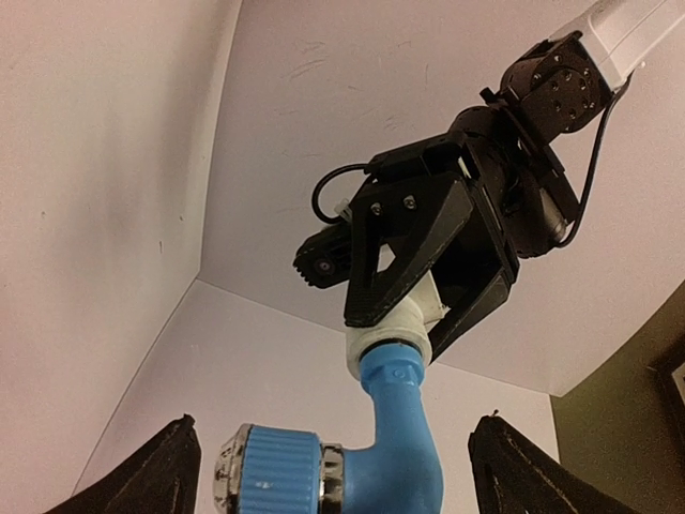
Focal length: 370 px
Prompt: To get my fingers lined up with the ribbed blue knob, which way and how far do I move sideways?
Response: left: 16 mm

